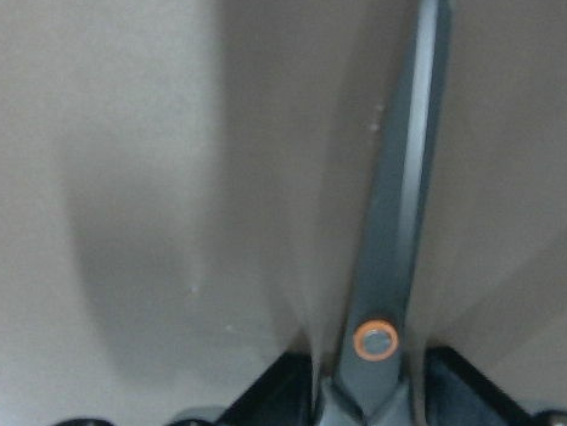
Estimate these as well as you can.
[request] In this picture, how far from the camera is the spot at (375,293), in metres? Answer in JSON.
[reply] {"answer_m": 0.132}
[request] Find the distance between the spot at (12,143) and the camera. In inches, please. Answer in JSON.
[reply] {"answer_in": 5.0}
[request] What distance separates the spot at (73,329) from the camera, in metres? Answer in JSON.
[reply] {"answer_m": 0.146}
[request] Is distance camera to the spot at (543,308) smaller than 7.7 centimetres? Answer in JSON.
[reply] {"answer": false}
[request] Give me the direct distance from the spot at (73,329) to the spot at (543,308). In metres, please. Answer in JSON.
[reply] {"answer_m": 0.120}
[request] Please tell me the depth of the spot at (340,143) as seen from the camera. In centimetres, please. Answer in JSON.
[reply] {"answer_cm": 12.5}
